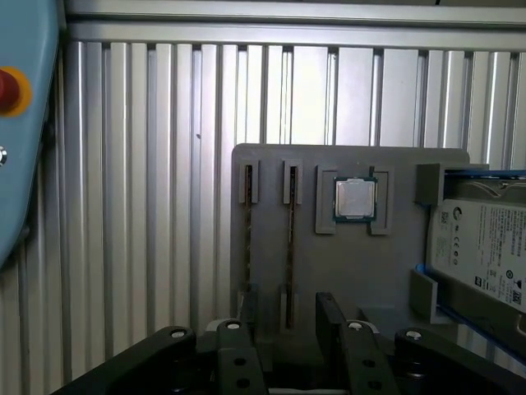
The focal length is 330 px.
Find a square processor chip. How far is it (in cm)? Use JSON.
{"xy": [355, 197], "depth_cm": 26.9}
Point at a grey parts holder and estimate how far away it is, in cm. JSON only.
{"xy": [362, 262], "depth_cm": 28.4}
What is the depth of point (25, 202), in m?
0.254
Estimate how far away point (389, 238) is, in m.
0.283
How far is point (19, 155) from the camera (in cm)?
24.6
